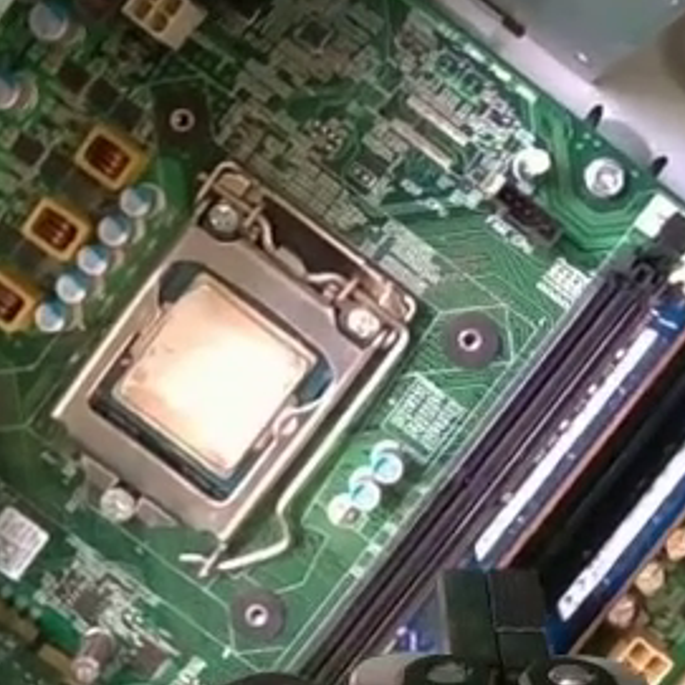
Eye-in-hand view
Prompt: Is the CPU socket at [238, 365]'s width under 9 centimeters?
[a] Yes
[b] No
Response: a

